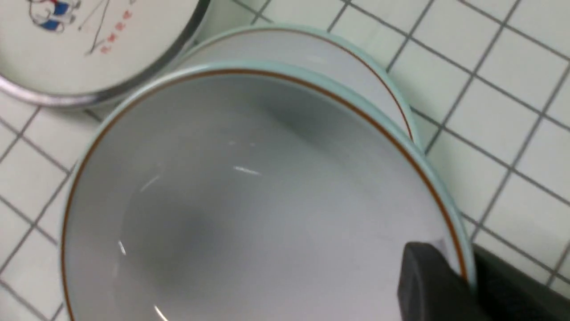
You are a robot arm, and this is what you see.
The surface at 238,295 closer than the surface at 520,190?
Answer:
yes
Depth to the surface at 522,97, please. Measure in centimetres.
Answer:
26.1 centimeters.
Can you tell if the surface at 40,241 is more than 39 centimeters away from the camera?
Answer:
no
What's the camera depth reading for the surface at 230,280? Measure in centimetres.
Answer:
Close to 15.5 centimeters.
